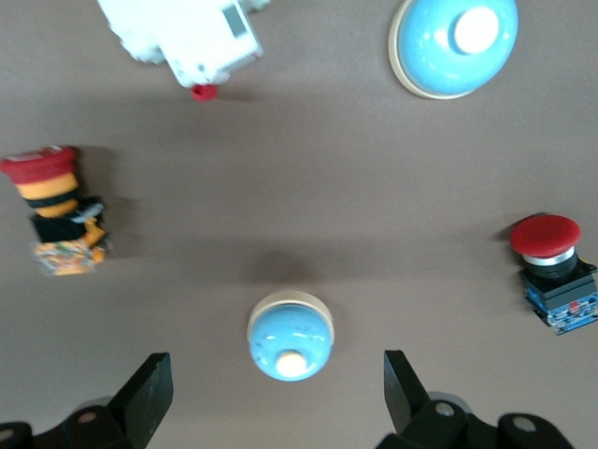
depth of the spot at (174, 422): 315 mm
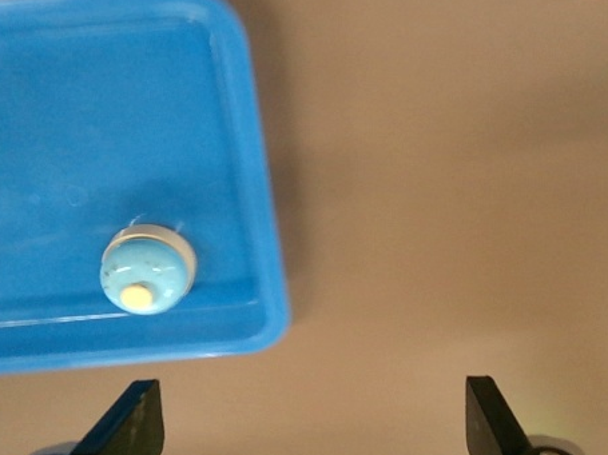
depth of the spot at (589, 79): 313 mm
